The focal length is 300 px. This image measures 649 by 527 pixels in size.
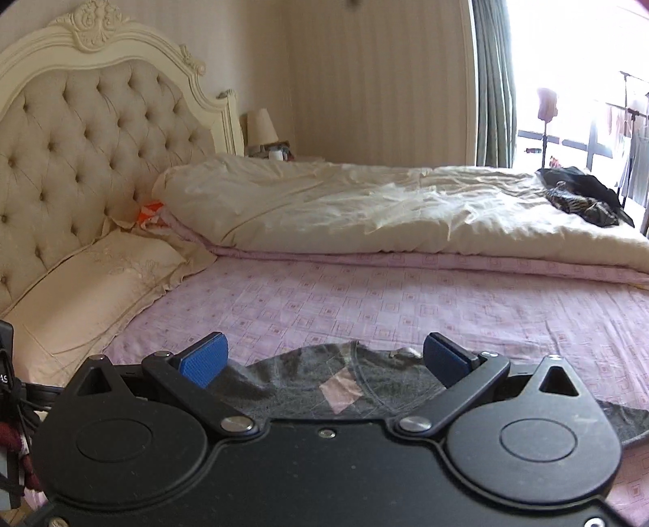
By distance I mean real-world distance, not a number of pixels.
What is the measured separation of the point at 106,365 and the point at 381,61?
229.8cm

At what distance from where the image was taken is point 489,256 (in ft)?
2.197

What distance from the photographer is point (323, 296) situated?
64.9cm

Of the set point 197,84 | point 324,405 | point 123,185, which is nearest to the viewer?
point 324,405

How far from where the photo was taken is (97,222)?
819 millimetres

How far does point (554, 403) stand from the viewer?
5.3 cm

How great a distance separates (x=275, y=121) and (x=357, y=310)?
1906 millimetres

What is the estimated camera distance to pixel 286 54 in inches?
78.12

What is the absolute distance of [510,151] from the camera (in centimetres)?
187.4

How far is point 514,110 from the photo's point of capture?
5.699ft

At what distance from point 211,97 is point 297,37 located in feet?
3.799

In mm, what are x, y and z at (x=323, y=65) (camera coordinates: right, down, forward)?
(-42, -1565, 1955)

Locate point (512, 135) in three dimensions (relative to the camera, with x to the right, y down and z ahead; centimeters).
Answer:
(139.0, -100.5, 182.4)

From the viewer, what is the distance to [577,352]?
1.299ft

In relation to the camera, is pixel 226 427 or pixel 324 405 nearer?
pixel 226 427

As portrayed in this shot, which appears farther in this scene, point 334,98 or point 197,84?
point 334,98

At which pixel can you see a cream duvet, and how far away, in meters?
(385,211), 0.777 meters

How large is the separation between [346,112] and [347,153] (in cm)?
32.4
